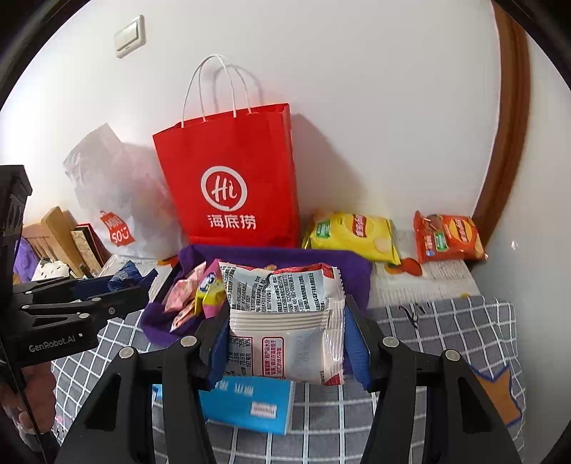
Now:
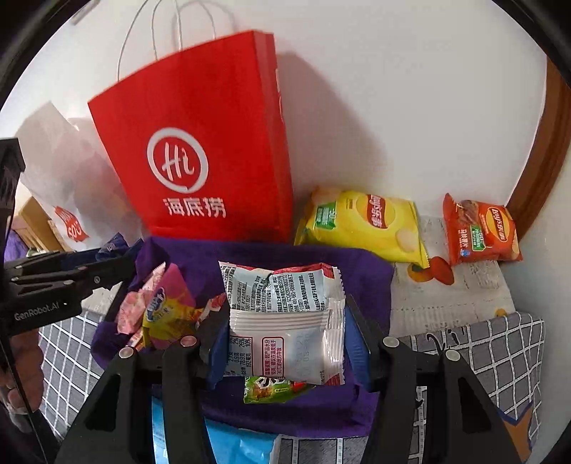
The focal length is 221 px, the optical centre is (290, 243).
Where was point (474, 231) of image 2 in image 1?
[437, 236]
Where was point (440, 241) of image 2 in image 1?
[411, 247]
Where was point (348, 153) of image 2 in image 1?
[338, 185]
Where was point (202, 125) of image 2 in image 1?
[245, 166]
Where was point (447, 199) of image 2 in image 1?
[417, 215]
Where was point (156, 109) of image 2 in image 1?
[213, 152]
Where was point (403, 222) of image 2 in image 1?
[380, 233]
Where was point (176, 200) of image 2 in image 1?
[219, 216]
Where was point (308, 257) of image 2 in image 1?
[309, 258]
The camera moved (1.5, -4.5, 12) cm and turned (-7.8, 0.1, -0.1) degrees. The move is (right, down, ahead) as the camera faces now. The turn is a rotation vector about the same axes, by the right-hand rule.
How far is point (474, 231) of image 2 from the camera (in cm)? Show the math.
Same point in image 1: (437, 236)
Lens distortion: too large to triangulate
Estimated depth: about 25.9 cm
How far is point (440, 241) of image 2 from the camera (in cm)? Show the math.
Same point in image 1: (411, 247)
Lens distortion: too large to triangulate
Estimated depth: about 30.5 cm
